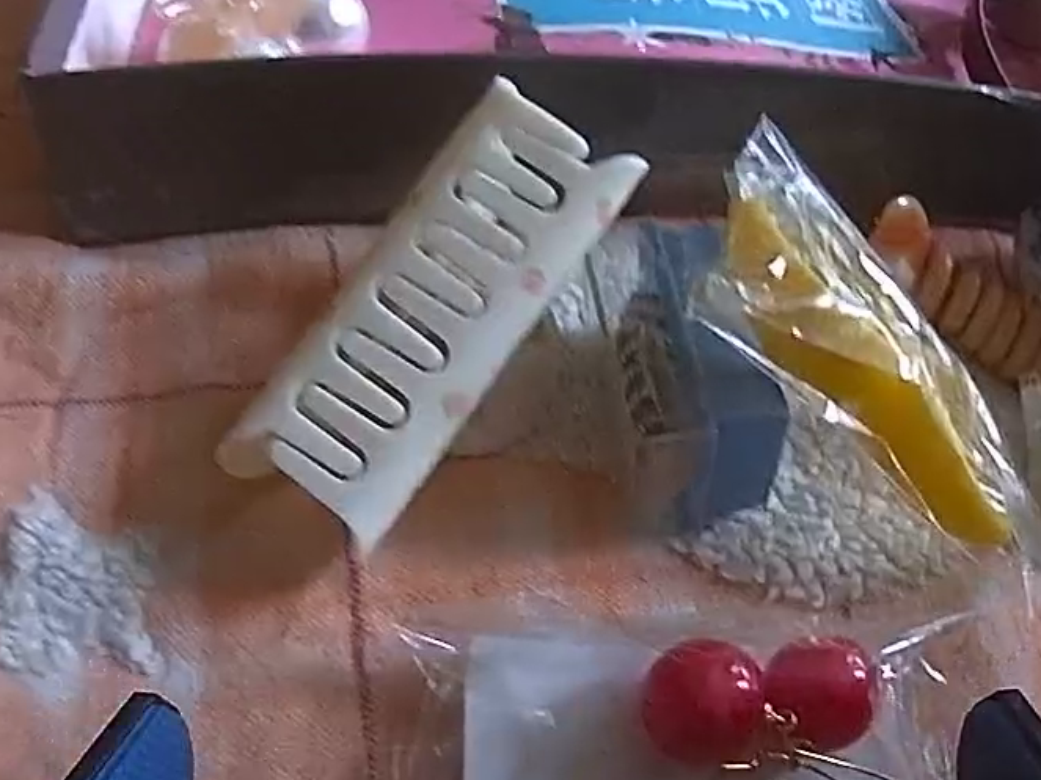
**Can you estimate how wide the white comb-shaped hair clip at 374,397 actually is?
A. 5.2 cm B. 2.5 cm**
B. 2.5 cm

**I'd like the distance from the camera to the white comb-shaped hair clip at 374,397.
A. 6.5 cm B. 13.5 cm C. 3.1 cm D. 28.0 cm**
B. 13.5 cm

